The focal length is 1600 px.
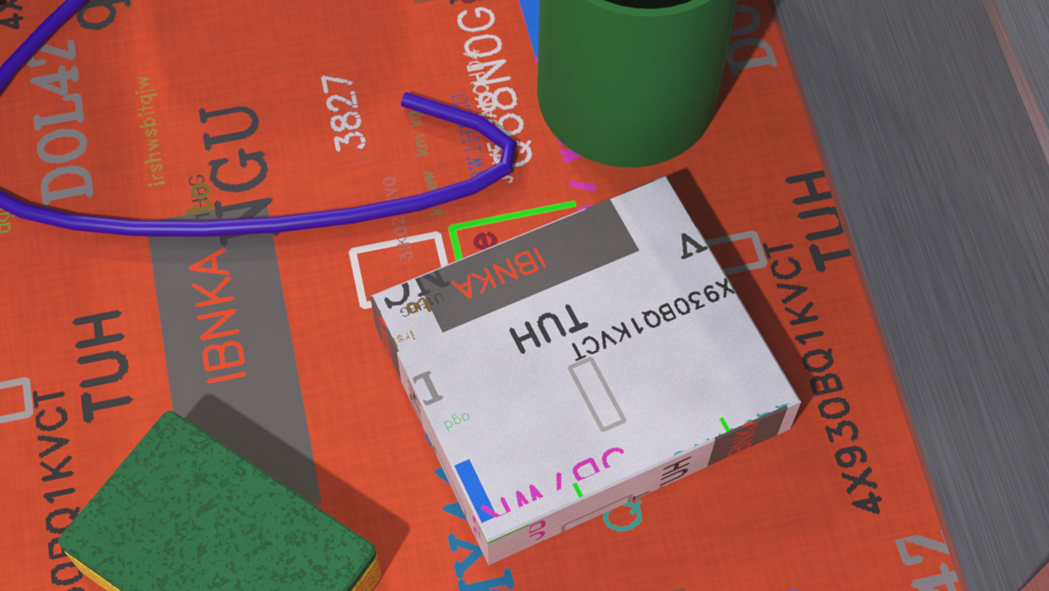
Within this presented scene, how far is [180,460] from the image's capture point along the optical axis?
0.515 metres

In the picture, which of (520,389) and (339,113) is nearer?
(520,389)

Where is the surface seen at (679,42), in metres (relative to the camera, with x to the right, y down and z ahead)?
(0.052, -0.085, 0.534)

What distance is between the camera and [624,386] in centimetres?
53.2

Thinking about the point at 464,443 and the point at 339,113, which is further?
the point at 339,113

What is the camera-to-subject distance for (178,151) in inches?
23.72

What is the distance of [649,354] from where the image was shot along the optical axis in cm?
53.7

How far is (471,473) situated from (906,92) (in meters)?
0.231

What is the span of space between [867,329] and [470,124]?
16.6 cm

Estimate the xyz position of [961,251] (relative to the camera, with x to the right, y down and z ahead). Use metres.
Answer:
(0.158, -0.016, 0.578)

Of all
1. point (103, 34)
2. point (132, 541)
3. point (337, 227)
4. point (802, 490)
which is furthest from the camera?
point (103, 34)

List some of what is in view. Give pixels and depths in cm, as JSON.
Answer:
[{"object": "sponge", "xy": [210, 525], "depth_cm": 50.5}]

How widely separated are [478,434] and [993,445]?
17.6cm

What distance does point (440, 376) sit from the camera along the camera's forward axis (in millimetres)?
533

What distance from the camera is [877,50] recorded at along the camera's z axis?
618 millimetres

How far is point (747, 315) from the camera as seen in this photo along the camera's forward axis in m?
0.544

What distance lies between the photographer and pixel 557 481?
516mm

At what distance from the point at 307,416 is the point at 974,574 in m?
0.230
